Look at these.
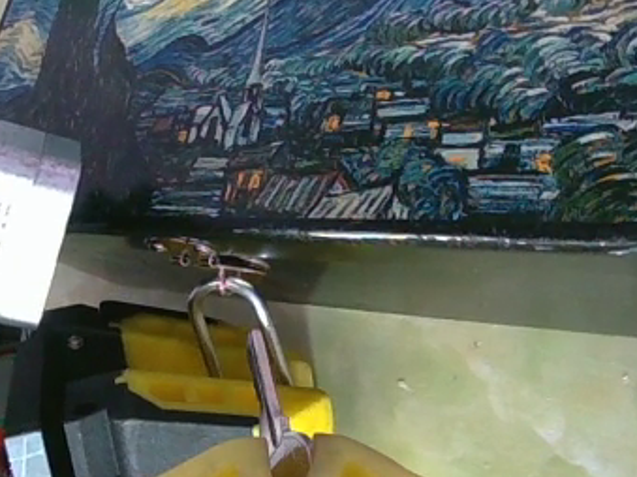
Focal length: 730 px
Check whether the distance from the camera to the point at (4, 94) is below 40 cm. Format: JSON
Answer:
{"estimate": true}
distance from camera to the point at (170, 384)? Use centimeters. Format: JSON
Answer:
{"estimate_cm": 19.2}
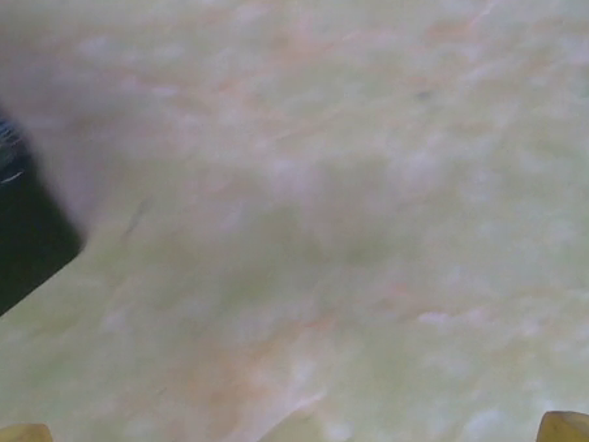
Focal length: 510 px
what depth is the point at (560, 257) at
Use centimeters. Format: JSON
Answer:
{"estimate_cm": 28.5}
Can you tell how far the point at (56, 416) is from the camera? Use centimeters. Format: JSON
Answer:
{"estimate_cm": 22.3}
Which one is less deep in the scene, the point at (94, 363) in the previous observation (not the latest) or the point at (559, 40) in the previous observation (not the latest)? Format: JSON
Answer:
{"estimate": "point at (559, 40) in the previous observation (not the latest)"}
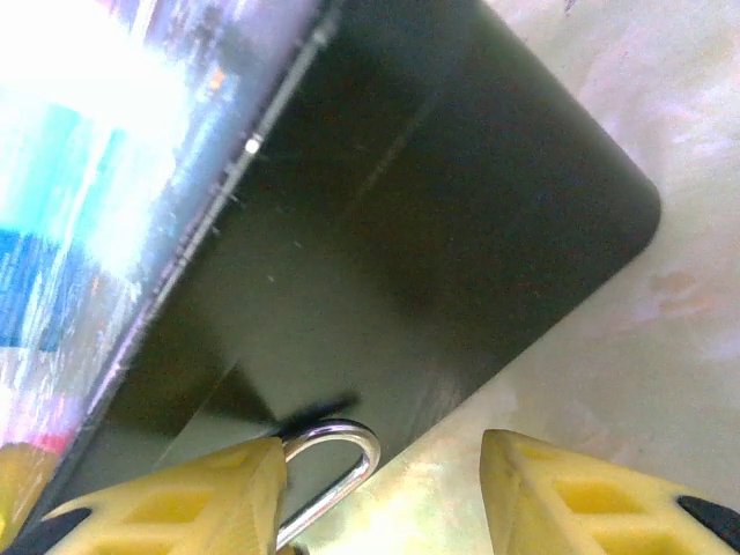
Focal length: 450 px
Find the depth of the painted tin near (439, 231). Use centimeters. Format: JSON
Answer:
{"estimate_cm": 6.9}
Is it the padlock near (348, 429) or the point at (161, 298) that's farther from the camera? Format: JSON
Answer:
{"estimate": "padlock near (348, 429)"}
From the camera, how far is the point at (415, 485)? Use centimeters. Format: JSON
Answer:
{"estimate_cm": 12.4}
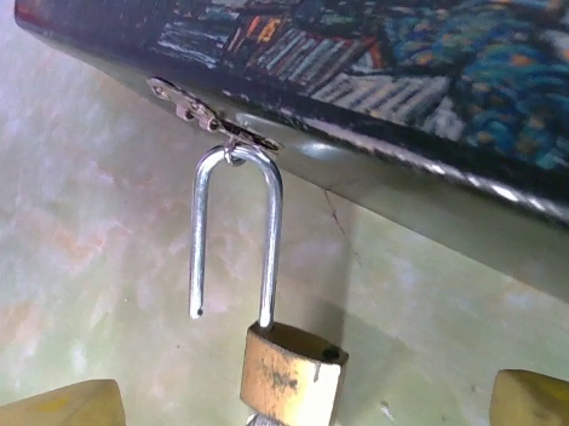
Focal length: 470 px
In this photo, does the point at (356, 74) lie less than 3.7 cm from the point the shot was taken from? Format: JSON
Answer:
{"estimate": false}
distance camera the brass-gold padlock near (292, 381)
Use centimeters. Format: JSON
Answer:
{"estimate_cm": 13.1}
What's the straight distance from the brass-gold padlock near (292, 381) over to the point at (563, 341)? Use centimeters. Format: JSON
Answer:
{"estimate_cm": 7.0}
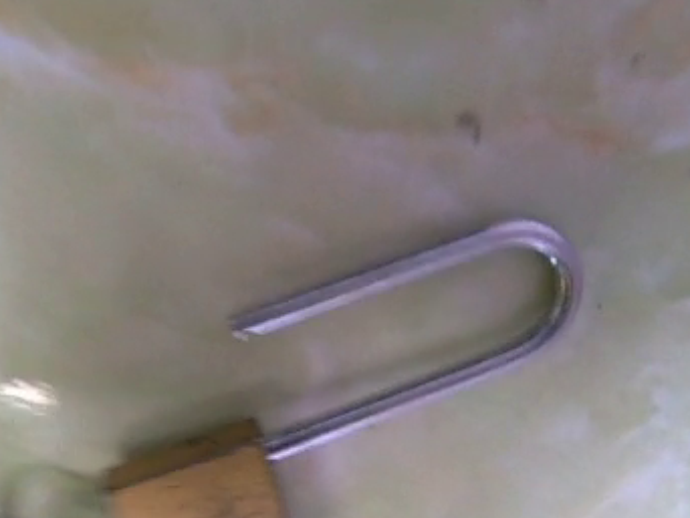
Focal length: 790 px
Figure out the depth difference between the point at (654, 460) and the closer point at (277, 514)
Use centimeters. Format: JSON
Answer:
{"estimate_cm": 2.8}
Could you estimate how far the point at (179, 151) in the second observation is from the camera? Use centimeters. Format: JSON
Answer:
{"estimate_cm": 29.0}
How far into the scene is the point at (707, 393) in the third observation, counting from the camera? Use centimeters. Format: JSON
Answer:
{"estimate_cm": 8.1}
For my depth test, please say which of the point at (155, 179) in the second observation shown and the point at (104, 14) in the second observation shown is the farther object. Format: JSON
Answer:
{"estimate": "point at (104, 14) in the second observation shown"}
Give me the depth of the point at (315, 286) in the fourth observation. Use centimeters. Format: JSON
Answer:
{"estimate_cm": 16.1}
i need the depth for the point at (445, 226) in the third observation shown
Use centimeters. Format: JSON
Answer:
{"estimate_cm": 6.9}
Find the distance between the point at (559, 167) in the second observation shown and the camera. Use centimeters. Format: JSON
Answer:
{"estimate_cm": 31.3}
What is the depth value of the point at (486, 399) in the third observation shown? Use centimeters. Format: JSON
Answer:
{"estimate_cm": 11.4}
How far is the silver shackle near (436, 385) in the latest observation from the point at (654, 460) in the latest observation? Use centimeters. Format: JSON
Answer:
{"estimate_cm": 4.7}
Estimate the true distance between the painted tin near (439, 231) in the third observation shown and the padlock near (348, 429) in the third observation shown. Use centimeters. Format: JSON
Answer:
{"estimate_cm": 4.9}
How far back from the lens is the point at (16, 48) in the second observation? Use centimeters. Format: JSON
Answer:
{"estimate_cm": 30.9}
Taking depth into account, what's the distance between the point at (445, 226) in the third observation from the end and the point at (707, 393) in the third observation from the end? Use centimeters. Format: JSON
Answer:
{"estimate_cm": 5.9}
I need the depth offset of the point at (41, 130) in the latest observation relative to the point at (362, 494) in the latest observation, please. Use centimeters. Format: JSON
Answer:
{"estimate_cm": -3.3}
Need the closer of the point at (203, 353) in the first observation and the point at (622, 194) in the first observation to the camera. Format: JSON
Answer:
{"estimate": "point at (622, 194) in the first observation"}
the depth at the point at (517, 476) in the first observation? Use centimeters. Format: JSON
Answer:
{"estimate_cm": 20.5}
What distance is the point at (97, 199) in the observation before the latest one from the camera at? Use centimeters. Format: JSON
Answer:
{"estimate_cm": 26.6}
